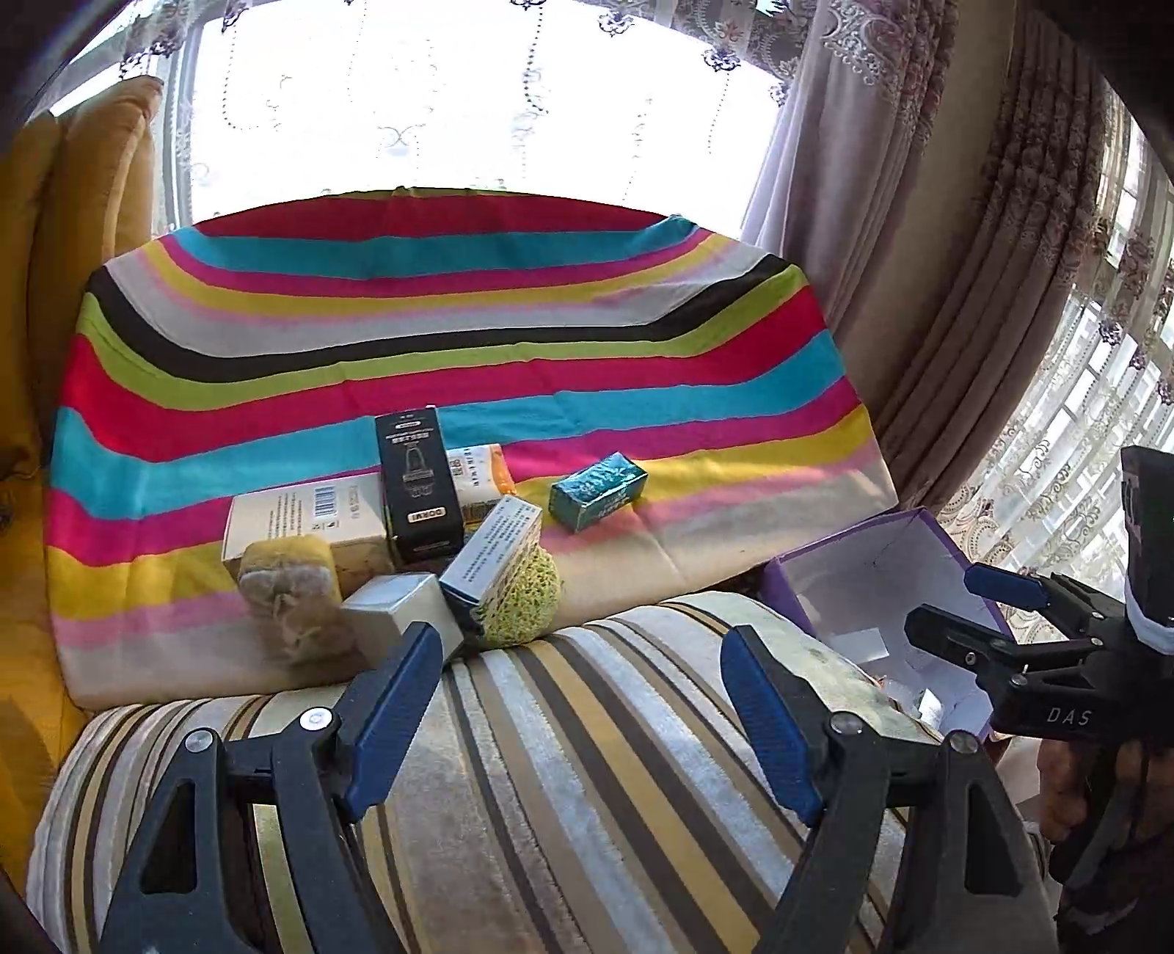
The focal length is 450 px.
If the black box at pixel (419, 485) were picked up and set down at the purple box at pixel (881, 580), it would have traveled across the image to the right.
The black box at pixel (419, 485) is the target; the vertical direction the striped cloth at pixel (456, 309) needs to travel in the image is down.
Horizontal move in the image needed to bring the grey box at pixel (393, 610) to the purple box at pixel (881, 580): right.
